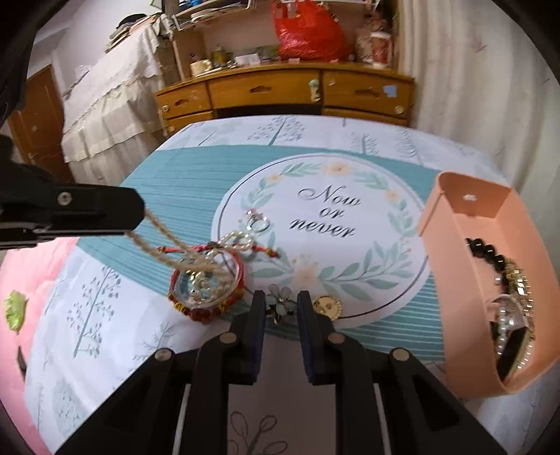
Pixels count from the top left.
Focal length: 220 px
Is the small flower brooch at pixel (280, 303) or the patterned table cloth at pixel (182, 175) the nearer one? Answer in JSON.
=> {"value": "small flower brooch"}
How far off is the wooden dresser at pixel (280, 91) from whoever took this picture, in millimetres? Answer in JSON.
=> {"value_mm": 684}
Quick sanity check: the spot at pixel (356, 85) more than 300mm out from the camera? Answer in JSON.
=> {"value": true}
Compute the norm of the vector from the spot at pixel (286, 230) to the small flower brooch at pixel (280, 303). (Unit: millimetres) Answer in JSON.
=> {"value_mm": 67}
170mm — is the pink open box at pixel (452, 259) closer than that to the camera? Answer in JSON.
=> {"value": true}
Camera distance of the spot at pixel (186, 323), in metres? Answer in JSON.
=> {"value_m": 0.132}
